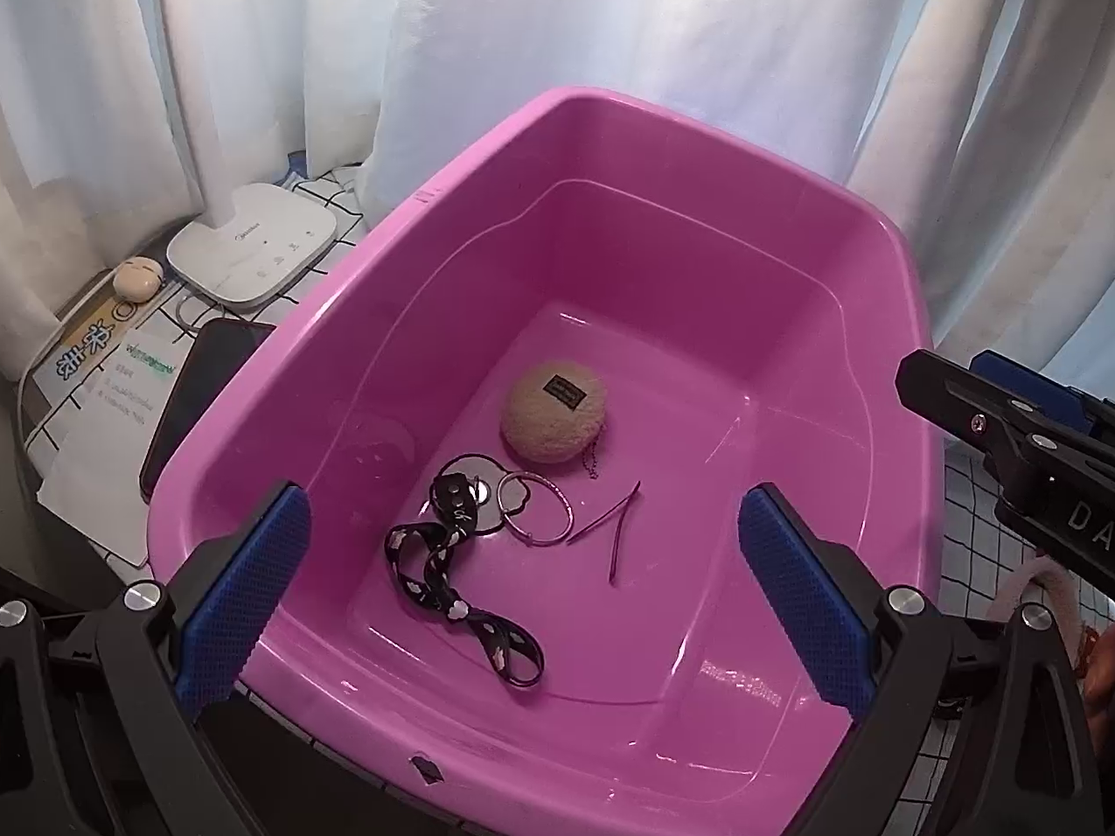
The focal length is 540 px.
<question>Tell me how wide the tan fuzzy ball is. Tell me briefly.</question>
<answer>Somewhere near 6.9 cm.</answer>
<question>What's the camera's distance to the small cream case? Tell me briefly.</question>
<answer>Estimated at 39.7 cm.</answer>
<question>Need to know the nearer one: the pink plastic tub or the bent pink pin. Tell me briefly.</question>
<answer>That's the pink plastic tub.</answer>
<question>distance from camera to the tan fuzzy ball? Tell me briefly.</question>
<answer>It's about 33.3 cm away.</answer>
